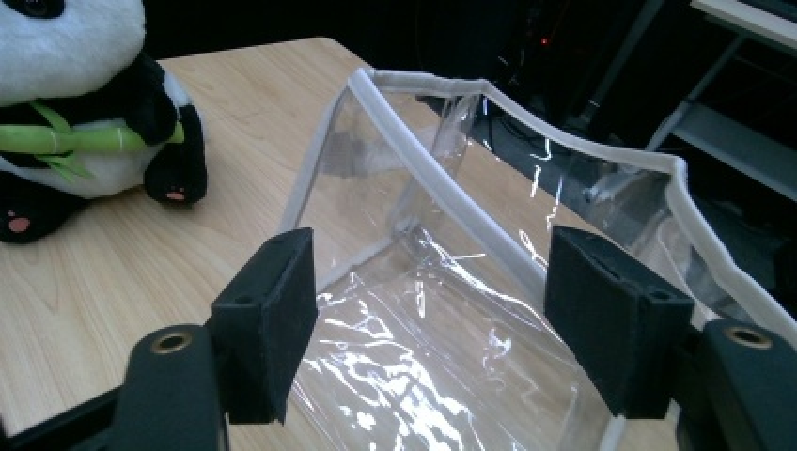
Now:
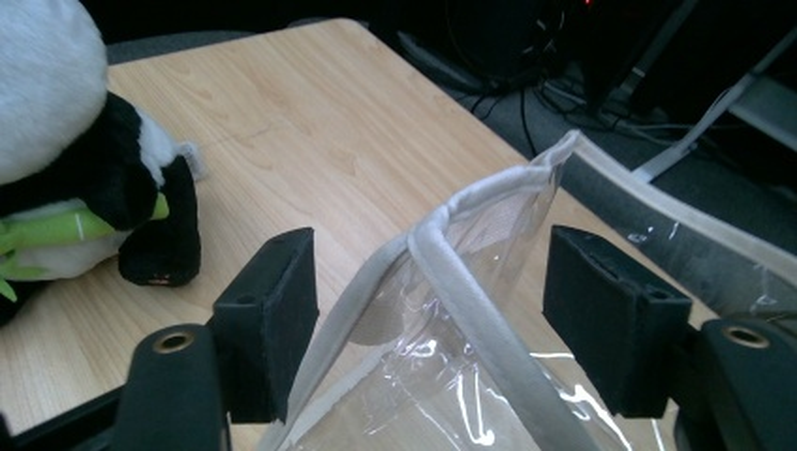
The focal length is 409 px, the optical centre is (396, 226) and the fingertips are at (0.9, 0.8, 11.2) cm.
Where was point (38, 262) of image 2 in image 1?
[86, 168]
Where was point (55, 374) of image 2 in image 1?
[97, 267]
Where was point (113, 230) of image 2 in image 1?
[144, 144]
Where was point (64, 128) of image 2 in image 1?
[118, 55]
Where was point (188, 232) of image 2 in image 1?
[198, 159]
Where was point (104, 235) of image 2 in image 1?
[136, 151]
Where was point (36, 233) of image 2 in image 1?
[90, 138]
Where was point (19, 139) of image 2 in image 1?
[89, 56]
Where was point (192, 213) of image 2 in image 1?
[201, 150]
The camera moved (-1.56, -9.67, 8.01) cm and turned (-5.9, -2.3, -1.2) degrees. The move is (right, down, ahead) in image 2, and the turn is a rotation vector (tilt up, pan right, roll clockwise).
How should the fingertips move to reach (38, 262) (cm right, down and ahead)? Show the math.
Same point in image 1: (86, 168)
Lens distortion: small
Without the rotation = (86, 168) rotated by (5.9, 2.3, 1.2) degrees = (107, 120)
Disparity in y = 120 - 262 = -142 px
Pixels from centre = 120 - 226 = -106 px
Depth = (focal length * move down - pixels from centre * move ahead) / disparity = (409 * (-9.67) - (-106) * 8.01) / (-142) = (-3955.03 - (-849.06)) / (-142) = -3105.97 / (-142) = 21.9 cm
Right of the camera: about -19.4 cm
Down from the camera: about 1.9 cm
Offset = (right, down, depth) - fingertips = (-19.4, 1.9, 21.9) - (0.9, 0.8, 11.2) = (-20.3, 1.1, 10.7) cm
Would the fingertips close on that exact spot? no
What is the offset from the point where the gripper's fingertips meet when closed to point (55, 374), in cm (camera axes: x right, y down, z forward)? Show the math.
Same point in image 1: (97, 267)
Lens distortion: small
Without the rotation = (97, 267) rotated by (5.9, 2.3, 1.2) degrees = (122, 218)
Disparity in y = 218 - 374 = -156 px
Pixels from centre = 218 - 226 = -8 px
Depth = (focal length * move down - pixels from centre * move ahead) / disparity = (409 * (-9.67) - (-8) * 8.01) / (-156) = (-3955.03 - (-64.08)) / (-156) = -3890.95 / (-156) = 24.9 cm
Right of the camera: about -21.0 cm
Down from the camera: about 9.2 cm
Offset = (right, down, depth) - fingertips = (-21.0, 9.2, 24.9) - (0.9, 0.8, 11.2) = (-21.9, 8.4, 13.7) cm
Would the fingertips close on that exact spot? no
